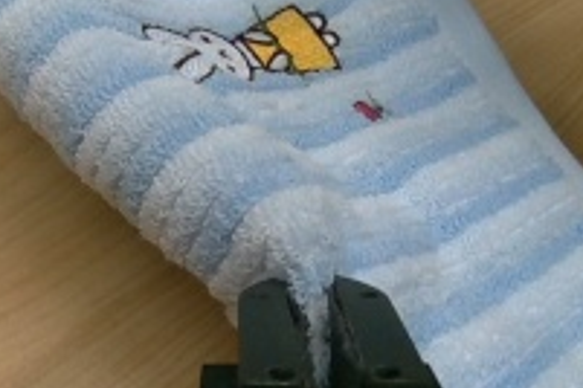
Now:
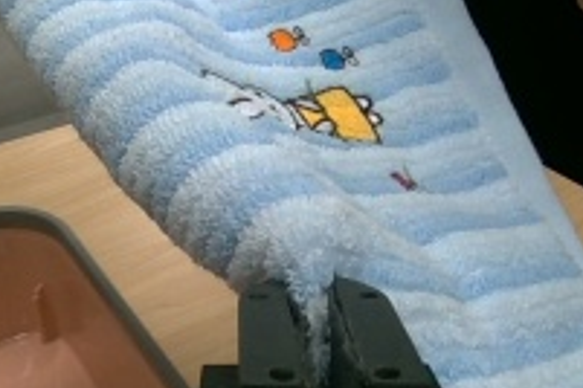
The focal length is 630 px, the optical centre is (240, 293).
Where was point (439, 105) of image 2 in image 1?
moved
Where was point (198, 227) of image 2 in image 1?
moved
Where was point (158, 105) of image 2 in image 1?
moved
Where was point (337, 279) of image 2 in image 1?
moved
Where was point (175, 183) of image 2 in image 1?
moved
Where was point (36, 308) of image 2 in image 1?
out of view
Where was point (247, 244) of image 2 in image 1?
moved
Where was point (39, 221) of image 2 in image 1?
out of view
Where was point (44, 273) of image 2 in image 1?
out of view
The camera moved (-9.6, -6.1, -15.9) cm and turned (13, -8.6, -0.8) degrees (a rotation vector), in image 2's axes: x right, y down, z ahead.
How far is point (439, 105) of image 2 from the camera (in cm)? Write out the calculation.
Match in image 1: it moved, so can't triangulate
Depth ≈ 18.0 cm
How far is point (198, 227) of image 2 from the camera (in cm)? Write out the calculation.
Match in image 1: it moved, so can't triangulate
Depth ≈ 12.2 cm
